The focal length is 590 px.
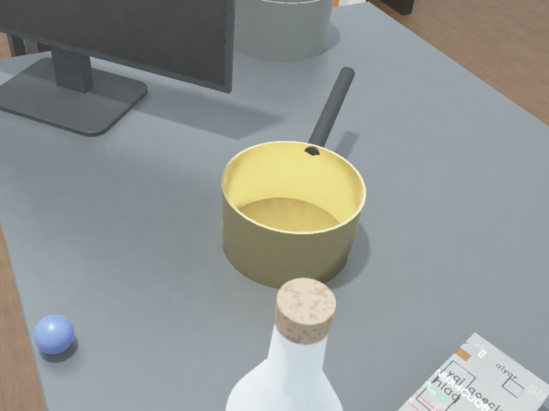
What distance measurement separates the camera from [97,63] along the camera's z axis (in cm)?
106.0

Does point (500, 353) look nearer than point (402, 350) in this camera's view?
Yes

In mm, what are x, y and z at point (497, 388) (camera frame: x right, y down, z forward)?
(214, 176, 579)

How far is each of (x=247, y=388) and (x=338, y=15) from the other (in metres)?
1.078

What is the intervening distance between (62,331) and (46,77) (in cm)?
55.6

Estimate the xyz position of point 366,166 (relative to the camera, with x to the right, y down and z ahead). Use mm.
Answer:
(137, -58, 892)

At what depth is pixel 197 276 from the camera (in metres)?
0.703

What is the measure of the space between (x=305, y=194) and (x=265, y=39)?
40.4 cm

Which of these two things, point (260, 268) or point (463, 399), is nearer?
point (463, 399)

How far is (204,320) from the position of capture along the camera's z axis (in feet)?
2.150

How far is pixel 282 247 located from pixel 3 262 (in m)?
1.252

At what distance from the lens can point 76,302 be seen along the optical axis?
65.8 cm

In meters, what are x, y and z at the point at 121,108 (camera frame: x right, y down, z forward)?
(-0.244, -0.155, 0.938)

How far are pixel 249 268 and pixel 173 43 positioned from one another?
0.349 m

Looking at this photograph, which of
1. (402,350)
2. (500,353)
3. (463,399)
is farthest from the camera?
(402,350)

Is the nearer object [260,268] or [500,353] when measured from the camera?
[500,353]

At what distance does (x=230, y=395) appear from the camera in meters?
0.382

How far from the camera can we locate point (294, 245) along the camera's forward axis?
64.7 centimetres

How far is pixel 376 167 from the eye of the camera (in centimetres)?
89.2

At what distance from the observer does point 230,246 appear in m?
0.703

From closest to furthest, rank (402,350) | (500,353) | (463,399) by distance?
1. (463,399)
2. (500,353)
3. (402,350)

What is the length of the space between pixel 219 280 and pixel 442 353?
0.861ft

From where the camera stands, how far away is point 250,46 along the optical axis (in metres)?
1.108
